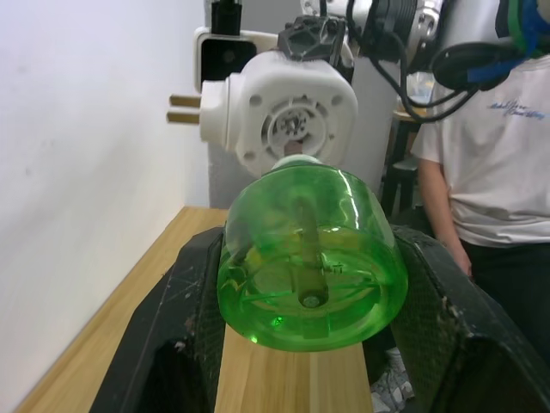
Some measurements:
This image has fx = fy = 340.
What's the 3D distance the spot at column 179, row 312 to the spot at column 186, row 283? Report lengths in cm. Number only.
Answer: 0.8
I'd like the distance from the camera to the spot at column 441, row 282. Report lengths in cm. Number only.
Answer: 6.5
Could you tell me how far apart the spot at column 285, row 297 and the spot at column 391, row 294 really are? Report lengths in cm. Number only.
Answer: 2.4
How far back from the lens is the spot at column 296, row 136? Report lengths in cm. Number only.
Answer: 15.5
